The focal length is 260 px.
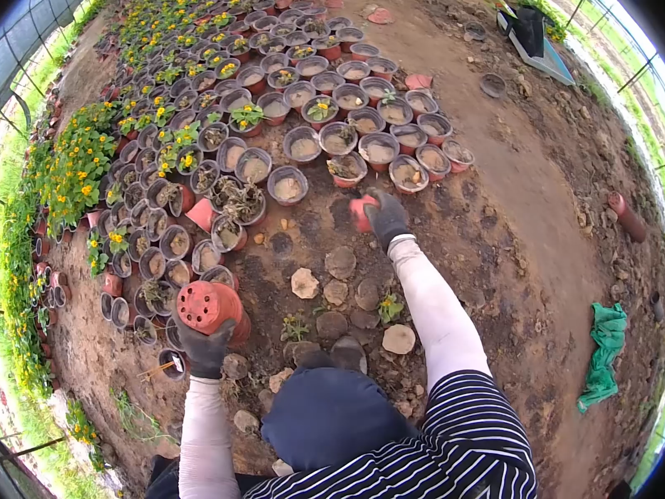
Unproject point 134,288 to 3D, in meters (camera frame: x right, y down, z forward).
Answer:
(-0.690, 0.131, 0.693)

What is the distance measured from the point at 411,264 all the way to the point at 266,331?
1.386 feet

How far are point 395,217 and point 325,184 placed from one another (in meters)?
0.278

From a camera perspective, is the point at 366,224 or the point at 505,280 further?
the point at 505,280

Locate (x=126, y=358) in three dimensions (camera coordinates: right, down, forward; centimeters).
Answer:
(-76.5, 40.4, 66.0)

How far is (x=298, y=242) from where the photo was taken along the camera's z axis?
2.143 feet

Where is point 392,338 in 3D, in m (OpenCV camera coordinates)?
(0.142, 0.208, 0.564)

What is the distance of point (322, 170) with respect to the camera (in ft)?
2.241

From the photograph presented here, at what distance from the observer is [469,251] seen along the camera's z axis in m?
0.613

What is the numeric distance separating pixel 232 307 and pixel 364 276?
13.08 inches

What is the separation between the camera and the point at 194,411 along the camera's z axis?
0.296m

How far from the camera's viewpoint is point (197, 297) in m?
0.327

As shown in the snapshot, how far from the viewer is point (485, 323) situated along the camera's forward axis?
59.5 cm

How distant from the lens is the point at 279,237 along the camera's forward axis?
0.666m

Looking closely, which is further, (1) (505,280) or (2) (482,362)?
(1) (505,280)

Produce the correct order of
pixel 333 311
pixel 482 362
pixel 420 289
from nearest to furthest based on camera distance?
pixel 482 362 < pixel 420 289 < pixel 333 311

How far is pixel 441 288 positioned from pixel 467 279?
0.268 m

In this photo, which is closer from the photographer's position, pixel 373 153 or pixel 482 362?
pixel 482 362

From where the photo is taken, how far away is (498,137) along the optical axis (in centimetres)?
67.5

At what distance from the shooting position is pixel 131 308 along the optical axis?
0.695 metres

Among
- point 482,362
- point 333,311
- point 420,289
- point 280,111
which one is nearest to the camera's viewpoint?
point 482,362

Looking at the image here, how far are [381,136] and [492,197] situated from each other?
1.243 feet

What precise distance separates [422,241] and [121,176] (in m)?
1.003
